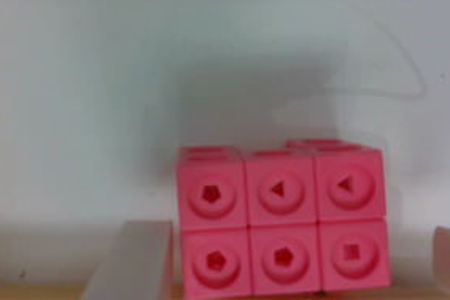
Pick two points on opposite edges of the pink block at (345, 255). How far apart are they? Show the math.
Actual size ~ 1.9 cm
Endpoints: (320, 257), (386, 252)
Apparent size = sqrt((386 - 320)**2 + (257 - 252)**2) = 66 px
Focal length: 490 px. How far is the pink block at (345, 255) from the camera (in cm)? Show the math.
Depth = focal length * actual size / apparent size = 490 * 1.9 / 66 = 14.1 cm
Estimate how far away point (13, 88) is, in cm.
17.2
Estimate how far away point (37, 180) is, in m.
0.17
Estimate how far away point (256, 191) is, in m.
0.14
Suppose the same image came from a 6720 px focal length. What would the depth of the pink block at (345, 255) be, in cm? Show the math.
Depth = focal length * actual size / apparent size = 6720 * 1.9 / 66 = 193.5 cm
